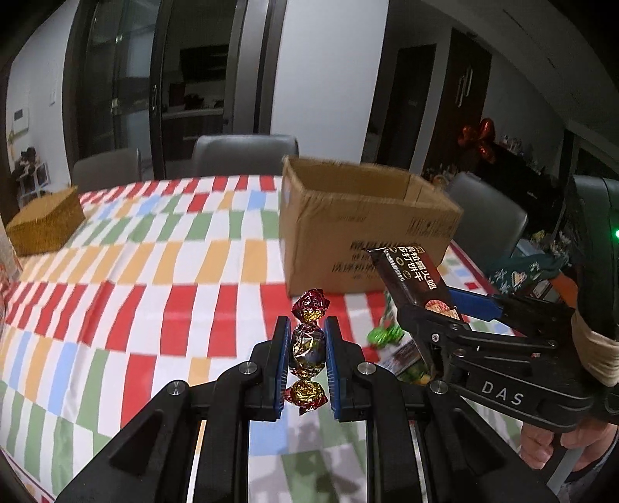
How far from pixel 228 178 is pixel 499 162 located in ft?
10.098

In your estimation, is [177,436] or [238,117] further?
[238,117]

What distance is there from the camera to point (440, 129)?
1957 mm

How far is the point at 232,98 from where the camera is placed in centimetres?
123.3

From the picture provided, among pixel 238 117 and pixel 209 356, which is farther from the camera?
pixel 238 117

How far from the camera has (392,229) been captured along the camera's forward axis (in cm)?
26.7

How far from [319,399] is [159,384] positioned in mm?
201

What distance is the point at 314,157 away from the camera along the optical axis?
1367 mm

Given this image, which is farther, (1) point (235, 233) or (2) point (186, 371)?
(1) point (235, 233)

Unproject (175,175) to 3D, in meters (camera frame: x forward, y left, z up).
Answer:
(2.532, 1.660, 1.116)

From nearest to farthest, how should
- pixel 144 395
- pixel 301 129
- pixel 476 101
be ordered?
1. pixel 144 395
2. pixel 301 129
3. pixel 476 101

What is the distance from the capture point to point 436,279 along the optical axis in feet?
0.549

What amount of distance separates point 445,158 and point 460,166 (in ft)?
0.776

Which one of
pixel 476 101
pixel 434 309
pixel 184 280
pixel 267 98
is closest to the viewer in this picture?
pixel 434 309

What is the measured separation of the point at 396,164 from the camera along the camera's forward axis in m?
2.872

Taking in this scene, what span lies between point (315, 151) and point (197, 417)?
1.485 metres

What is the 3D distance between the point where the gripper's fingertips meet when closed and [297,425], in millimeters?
136

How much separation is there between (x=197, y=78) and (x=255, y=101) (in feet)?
7.858

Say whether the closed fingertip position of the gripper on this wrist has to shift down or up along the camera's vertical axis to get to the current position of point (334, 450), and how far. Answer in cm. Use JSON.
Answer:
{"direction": "down", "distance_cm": 14.2}

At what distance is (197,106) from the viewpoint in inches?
102.72

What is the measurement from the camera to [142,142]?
120.9 cm

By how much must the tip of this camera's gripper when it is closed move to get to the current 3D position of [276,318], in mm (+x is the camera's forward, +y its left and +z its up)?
(160, 38, -34)

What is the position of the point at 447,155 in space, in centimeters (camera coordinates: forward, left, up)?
(213.7, -158.6, 121.1)

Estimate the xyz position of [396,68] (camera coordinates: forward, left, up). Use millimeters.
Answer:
(2409, -1304, 2841)

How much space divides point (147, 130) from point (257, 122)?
2.709 ft

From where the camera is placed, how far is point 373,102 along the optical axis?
2.872 meters

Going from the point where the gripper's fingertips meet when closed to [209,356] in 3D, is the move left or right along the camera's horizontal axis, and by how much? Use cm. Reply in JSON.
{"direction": "left", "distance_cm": 10.8}
